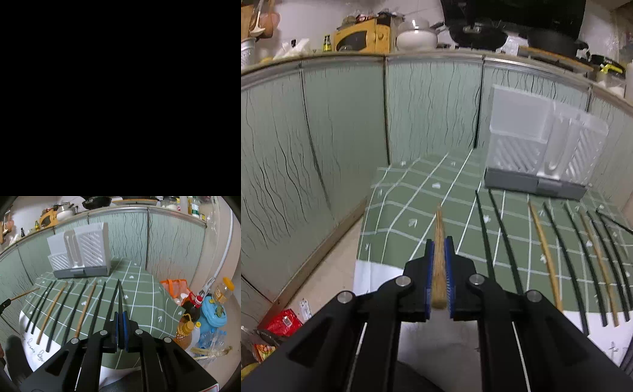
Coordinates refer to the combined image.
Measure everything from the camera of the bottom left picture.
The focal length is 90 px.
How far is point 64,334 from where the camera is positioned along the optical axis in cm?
16.5

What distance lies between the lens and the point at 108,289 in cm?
26.8

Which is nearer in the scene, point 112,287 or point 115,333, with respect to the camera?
point 115,333

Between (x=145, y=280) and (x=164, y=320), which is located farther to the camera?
(x=145, y=280)

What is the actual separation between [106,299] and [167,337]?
19.1 centimetres

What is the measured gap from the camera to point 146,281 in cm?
28.9

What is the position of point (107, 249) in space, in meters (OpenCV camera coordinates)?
(-0.040, -0.148, 0.289)

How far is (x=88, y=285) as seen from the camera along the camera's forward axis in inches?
11.26

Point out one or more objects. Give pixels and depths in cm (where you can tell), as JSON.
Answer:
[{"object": "black chopstick", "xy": [120, 300]}, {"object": "wooden chopstick", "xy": [50, 309], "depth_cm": 21.1}, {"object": "white slatted utensil holder", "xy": [84, 250], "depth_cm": 25.8}, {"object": "orange bag", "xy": [175, 289], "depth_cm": 56.3}, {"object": "blue container", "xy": [214, 315]}]

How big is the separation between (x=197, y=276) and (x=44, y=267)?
137.4 centimetres

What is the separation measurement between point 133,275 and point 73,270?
0.706ft

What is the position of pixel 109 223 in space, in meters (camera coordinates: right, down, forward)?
(-0.071, -0.499, 0.528)

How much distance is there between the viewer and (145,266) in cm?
68.5

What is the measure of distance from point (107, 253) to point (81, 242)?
93 mm

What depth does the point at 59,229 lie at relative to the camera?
23.94 inches

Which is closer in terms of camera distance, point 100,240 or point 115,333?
point 115,333

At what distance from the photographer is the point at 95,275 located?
1.035ft

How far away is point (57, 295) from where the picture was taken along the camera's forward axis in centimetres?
25.9
